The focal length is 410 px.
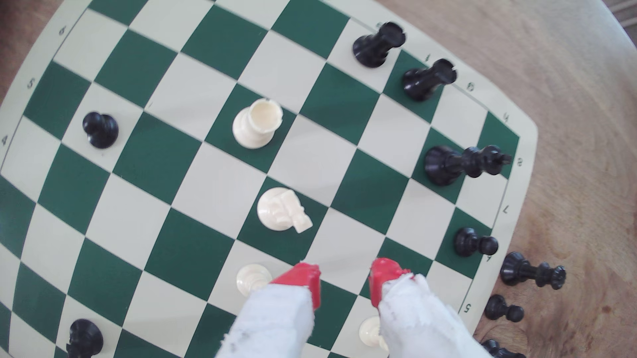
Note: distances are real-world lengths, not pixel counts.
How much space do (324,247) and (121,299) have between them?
0.375ft

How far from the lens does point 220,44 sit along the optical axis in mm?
201

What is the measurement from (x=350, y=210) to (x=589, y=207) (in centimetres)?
24.5

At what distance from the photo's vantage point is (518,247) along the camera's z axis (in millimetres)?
269

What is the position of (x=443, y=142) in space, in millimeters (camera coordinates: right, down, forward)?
(68, -28, 247)

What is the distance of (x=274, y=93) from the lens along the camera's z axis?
0.689ft

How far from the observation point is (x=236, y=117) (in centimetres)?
20.2

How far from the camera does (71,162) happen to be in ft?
0.554

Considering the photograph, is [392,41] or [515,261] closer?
[392,41]

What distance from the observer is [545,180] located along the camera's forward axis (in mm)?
284

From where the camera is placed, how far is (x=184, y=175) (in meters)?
0.192

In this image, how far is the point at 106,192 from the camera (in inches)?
6.93

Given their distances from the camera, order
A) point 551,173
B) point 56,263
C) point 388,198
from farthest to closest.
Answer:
point 551,173 > point 388,198 > point 56,263

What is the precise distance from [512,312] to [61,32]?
331 millimetres

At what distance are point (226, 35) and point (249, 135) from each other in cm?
6.0

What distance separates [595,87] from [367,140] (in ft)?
0.939

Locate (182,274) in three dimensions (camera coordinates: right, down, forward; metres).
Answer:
(-0.076, 0.043, 0.189)

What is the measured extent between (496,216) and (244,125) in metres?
0.176

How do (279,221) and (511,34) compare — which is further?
(511,34)

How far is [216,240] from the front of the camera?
19.6cm

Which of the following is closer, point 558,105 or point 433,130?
point 433,130

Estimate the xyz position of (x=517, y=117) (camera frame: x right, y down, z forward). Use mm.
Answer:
(137, -53, 275)

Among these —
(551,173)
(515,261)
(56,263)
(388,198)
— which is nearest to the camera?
(56,263)
